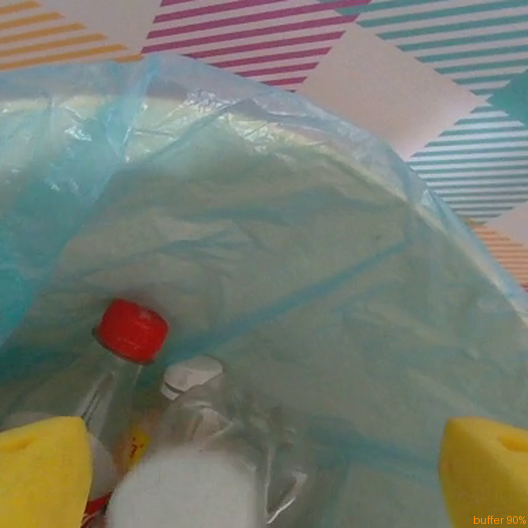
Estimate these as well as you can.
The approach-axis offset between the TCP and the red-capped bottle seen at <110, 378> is 13cm.
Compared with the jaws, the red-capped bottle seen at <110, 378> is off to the left.
